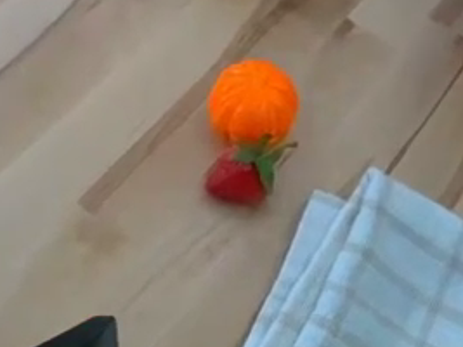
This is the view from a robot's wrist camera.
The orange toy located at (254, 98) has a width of 51 mm.
